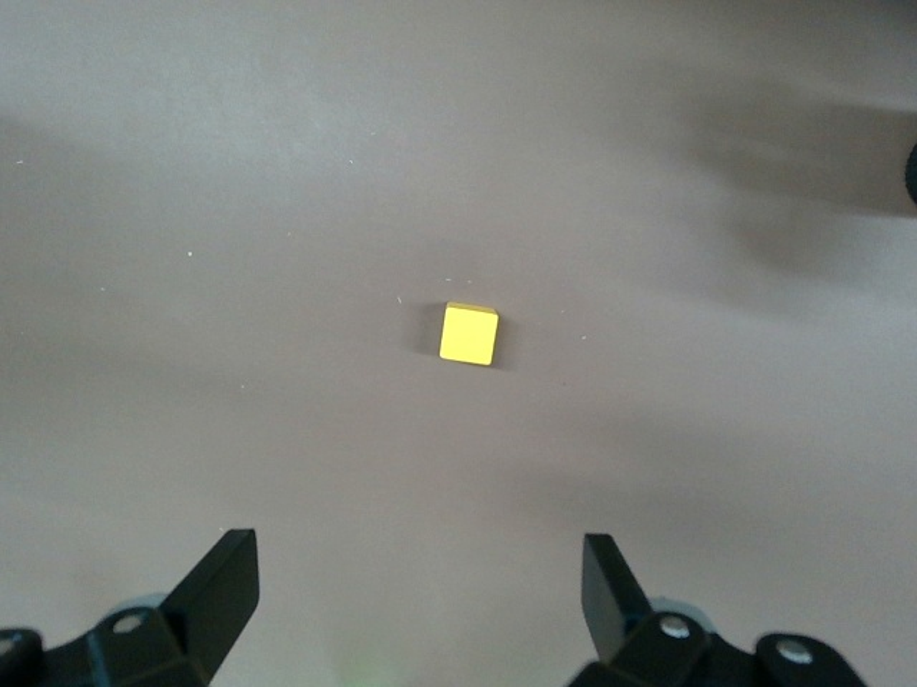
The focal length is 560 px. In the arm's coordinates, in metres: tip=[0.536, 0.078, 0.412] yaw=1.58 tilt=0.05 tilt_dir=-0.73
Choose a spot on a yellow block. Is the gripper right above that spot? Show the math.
Yellow block: pixel (469, 325)
Going straight down, the gripper lands at: (460, 349)
Error right in the picture ≈ 0.009 m
Error up in the picture ≈ 0.023 m
Picture right, in the arm's axes = (cos(yaw), sin(yaw)) = (cos(1.58), sin(1.58)) = (-0.009, 1.000)
Picture up, in the arm's axes = (-sin(yaw), cos(yaw)) = (-1.000, -0.009)
Move = error right × picture right + error up × picture up = 0.009 × (-0.009, 1.000) + 0.023 × (-1.000, -0.009) = (-0.023, 0.009) m
New position = tip + move = (0.536, 0.078) + (-0.023, 0.009) = (0.513, 0.087) m
Distance to move = √((-0.023)² + 0.009²) = 0.025 m
Lined up (within 0.02 m)? 0.025 ≥ 0.02, so no
